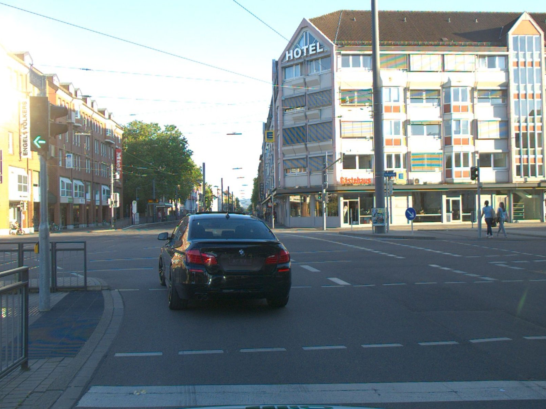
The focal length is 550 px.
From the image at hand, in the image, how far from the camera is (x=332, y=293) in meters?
10.3

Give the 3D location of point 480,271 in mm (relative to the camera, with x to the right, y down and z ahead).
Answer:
(5214, 1595, 13983)

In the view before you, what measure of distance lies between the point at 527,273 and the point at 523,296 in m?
4.11

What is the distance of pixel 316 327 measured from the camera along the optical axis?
23.8 ft

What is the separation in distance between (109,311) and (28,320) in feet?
9.76

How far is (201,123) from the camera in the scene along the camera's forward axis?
2783 centimetres

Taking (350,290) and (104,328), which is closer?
(104,328)

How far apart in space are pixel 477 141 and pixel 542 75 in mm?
8973

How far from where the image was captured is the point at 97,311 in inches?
325

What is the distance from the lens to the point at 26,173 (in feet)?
188

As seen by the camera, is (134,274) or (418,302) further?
(134,274)

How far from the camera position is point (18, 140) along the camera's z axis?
56.3m

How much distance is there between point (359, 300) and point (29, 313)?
19.2 ft

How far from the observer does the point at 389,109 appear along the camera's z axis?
52904 millimetres

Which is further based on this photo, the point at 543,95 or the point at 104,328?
the point at 543,95

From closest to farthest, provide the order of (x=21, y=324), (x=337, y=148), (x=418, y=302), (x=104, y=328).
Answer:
(x=21, y=324) < (x=104, y=328) < (x=418, y=302) < (x=337, y=148)

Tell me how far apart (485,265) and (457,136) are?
41.0m

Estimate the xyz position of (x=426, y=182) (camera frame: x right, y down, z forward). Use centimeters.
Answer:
(1477, -200, 5330)

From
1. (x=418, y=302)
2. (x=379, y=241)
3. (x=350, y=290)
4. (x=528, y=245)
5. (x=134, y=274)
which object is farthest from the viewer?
(x=379, y=241)

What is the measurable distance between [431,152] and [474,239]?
101 feet

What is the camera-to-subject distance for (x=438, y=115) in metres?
53.9

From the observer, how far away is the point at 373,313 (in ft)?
27.2

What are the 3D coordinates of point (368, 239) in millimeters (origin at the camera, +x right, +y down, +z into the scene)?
(4369, 1532, 25313)
